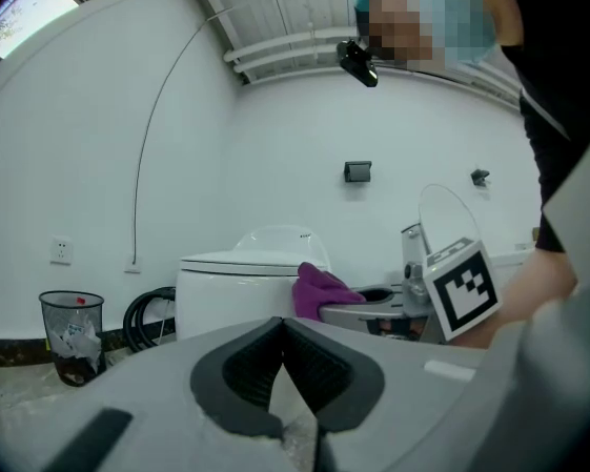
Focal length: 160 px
Now find how far the purple cloth seen at (325, 287) is from pixel (252, 302). [mm] 106
Check: the purple cloth seen at (325, 287) nearer than 400 mm to camera? Answer yes or no. Yes
Which one is closer up, pixel (244, 239) or pixel (305, 289)? pixel (305, 289)
how far is pixel (168, 236) from pixel (243, 335) in real life
[mm] 956
